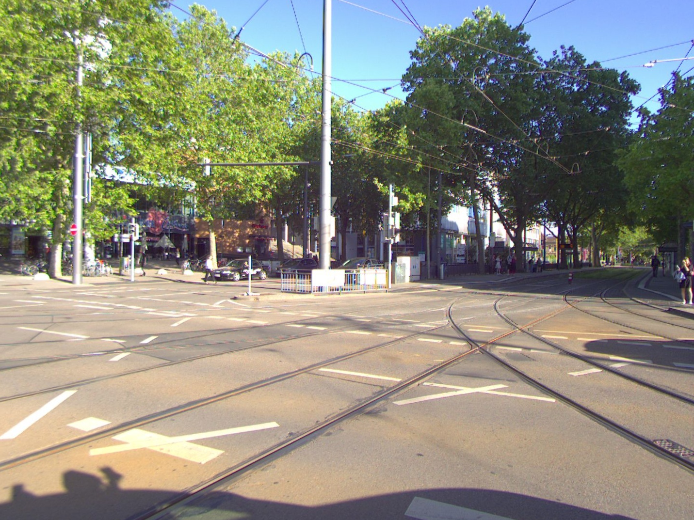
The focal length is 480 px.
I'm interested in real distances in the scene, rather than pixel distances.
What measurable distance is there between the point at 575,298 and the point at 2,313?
20123 mm

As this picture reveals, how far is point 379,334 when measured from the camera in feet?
32.4

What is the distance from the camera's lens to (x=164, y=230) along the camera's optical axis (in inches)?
2584

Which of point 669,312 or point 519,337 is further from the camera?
point 669,312

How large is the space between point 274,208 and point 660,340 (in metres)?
39.3

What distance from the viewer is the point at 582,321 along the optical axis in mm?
12470

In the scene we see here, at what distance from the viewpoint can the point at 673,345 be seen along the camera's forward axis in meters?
9.18

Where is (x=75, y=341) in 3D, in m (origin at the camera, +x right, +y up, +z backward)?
(-5.03, -1.45, -8.67)

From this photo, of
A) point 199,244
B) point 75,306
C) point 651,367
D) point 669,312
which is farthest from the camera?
point 199,244

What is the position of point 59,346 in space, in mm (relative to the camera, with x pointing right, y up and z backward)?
(-4969, -1445, -8080)

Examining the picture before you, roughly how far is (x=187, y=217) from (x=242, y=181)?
114 feet

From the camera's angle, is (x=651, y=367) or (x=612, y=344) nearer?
(x=651, y=367)

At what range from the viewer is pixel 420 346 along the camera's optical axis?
880 centimetres

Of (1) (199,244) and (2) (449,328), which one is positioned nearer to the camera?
(2) (449,328)

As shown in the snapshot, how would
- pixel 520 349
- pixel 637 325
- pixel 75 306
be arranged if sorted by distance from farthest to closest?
pixel 75 306
pixel 637 325
pixel 520 349

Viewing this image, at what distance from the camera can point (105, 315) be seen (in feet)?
40.8

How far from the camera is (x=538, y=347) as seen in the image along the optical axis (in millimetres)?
8707

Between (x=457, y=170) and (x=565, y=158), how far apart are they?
11.3 metres

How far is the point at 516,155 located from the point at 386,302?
86.0 feet

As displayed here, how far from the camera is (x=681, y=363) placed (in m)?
7.57

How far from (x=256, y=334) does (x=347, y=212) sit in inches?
1783

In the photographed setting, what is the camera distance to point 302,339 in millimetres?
8947

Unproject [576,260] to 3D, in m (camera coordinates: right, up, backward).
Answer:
(36.18, -0.08, -76.97)
